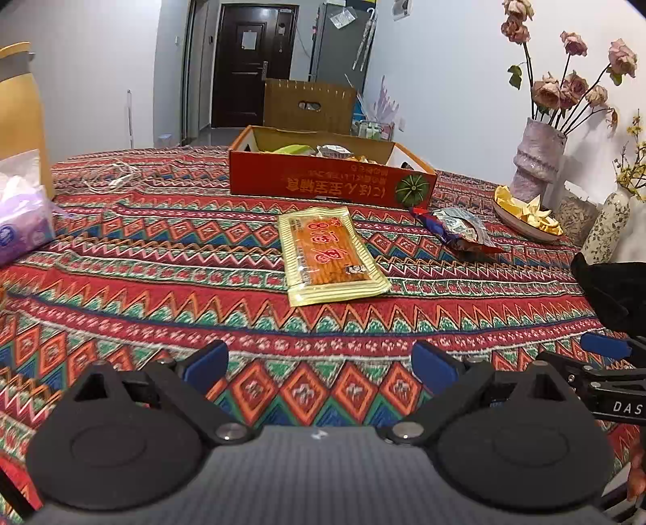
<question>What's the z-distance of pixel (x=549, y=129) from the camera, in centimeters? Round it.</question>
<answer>I'd estimate 52 centimeters.</answer>
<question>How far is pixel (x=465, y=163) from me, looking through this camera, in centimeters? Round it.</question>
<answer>It's roughly 114 centimeters from the lens.</answer>
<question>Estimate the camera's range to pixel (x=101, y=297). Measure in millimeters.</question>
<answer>It's 227 millimeters away.</answer>
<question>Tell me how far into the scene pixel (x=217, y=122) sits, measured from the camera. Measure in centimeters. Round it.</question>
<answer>It's roughly 412 centimeters from the lens.</answer>
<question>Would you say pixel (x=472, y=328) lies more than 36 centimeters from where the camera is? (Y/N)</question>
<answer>N</answer>
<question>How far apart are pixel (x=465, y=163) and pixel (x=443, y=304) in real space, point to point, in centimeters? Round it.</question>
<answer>About 110 centimeters apart.</answer>
